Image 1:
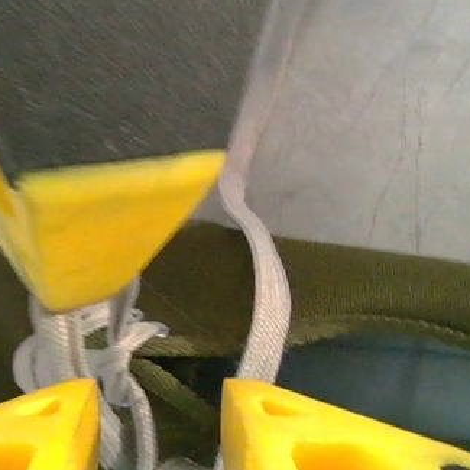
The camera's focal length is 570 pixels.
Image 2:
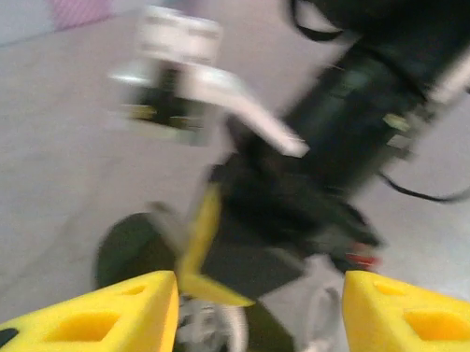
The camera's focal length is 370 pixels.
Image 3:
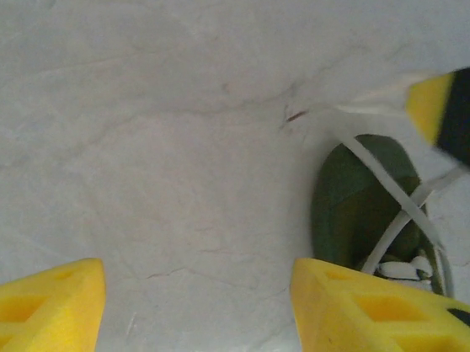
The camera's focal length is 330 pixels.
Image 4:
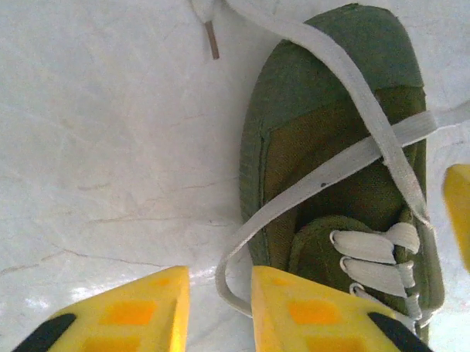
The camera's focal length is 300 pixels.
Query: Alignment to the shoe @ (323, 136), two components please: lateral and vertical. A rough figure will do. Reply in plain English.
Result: The gripper is lined up with the shoe @ (323, 136) once it moves 4 centimetres to the right and 3 centimetres up.
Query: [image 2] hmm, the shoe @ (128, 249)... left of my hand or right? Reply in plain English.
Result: To center on the shoe @ (128, 249), the arm must translate left.
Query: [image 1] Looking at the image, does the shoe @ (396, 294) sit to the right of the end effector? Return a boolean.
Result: True
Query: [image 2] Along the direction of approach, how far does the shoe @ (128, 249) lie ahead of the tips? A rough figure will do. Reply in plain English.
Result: The fingertips would come level with the shoe @ (128, 249) after a forward move of 17 centimetres.
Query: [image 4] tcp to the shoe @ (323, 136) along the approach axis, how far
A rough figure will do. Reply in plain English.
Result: Along the gripper's pointing direction, the shoe @ (323, 136) lies ahead of the fingertips by 5 centimetres.
